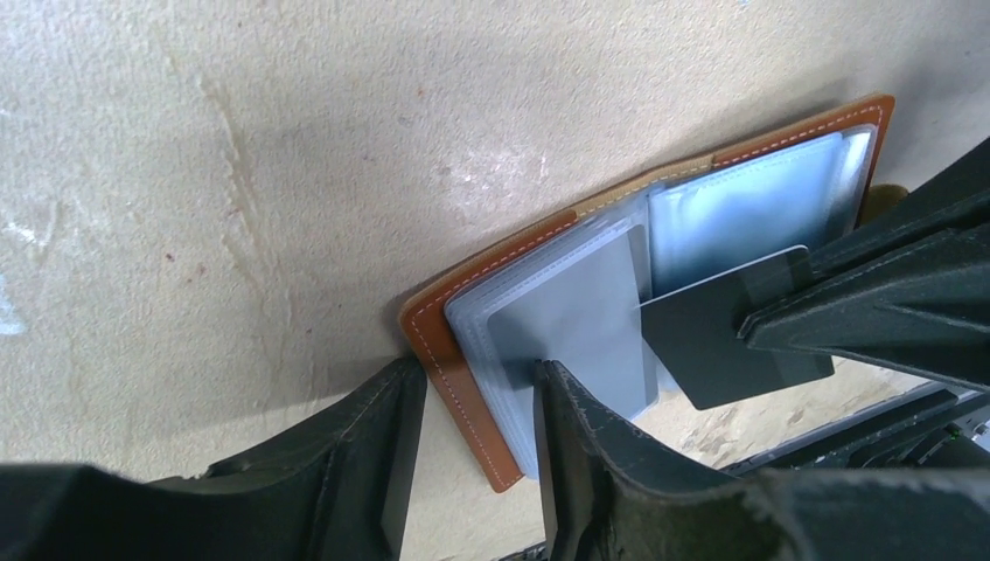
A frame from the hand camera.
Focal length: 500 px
Starting at the dark rectangle at pixel [729, 339] in the picture, which direction, left or right, leads horizontally to the pale grey card at pixel [577, 309]?
left
Turned upside down, would this picture show the dark rectangle at pixel [729, 339] on the gripper's right?
no
